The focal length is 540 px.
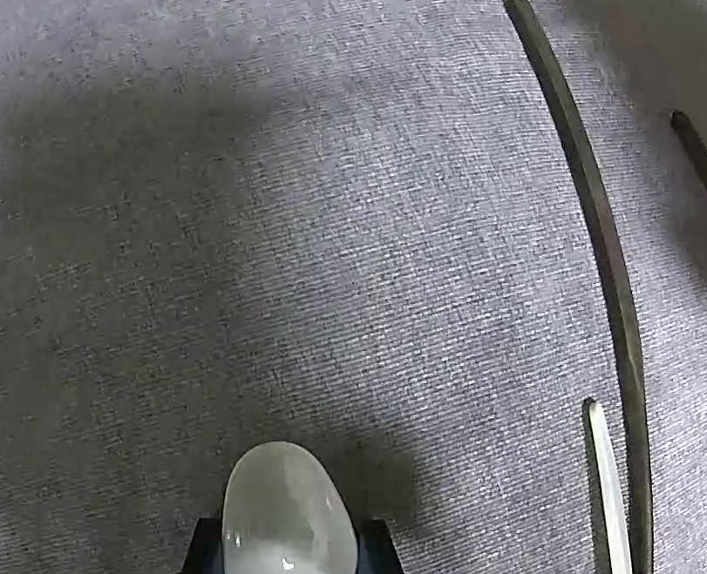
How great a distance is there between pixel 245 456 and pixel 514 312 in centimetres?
7.4

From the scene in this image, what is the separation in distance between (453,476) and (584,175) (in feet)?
0.298

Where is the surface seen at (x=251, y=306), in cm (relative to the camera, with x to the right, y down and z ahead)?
(-2.3, 0.4, 12.1)

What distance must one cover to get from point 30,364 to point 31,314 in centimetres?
1.2

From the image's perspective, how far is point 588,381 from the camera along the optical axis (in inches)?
5.17

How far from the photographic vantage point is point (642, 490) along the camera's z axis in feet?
0.425

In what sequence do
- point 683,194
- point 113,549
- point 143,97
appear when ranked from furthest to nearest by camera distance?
point 683,194 → point 143,97 → point 113,549

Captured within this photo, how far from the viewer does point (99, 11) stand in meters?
0.129

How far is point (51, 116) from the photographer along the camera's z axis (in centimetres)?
12.2

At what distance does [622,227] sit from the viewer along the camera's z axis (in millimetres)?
141

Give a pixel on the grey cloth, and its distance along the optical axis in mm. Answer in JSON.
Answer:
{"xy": [23, 236], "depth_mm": 115}

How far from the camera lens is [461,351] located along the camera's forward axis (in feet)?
0.416

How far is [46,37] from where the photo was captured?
126 mm

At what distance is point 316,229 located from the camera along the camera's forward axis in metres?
0.126

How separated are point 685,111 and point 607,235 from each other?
0.223ft

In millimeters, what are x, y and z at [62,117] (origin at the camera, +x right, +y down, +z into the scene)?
(-73, -49, 122)

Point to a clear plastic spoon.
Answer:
[290, 559]

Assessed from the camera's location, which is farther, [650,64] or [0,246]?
[650,64]

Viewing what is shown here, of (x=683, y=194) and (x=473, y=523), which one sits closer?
(x=473, y=523)
